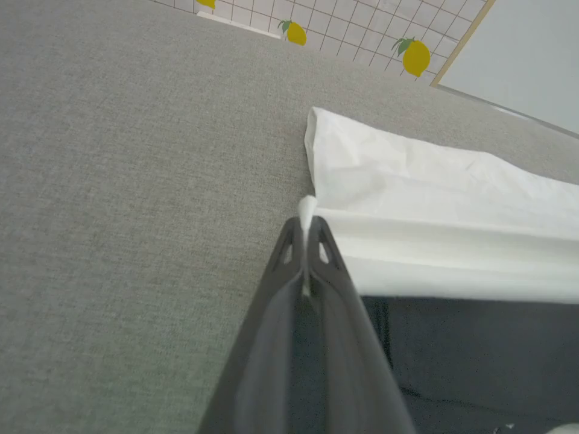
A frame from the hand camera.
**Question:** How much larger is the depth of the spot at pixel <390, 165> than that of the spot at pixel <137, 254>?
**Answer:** Approximately 7.0 cm.

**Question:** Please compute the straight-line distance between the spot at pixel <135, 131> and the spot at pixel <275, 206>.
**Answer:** Best guess: 10.9 cm.

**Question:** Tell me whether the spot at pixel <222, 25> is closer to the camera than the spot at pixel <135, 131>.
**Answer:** no

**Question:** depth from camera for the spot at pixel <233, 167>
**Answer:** About 20.3 cm from the camera.

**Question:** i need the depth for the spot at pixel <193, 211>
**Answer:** It's about 17.9 cm away.

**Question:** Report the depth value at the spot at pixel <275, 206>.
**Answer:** The depth is 19.3 cm.

